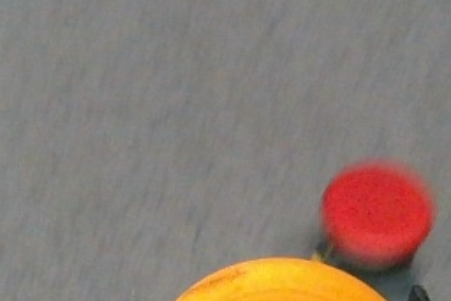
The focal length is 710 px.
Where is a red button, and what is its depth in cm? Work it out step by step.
Location: (377, 208)
Endpoints: (321, 212), (432, 212)
Apparent size = 432 - 321 = 111 px
True size ≈ 3.7 cm
Distance from the camera = focal length · true size / apparent size = 710 · 3.7 / 111 = 23.7 cm
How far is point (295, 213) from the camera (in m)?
0.333
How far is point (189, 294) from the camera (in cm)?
9.2
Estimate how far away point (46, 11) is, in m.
0.448
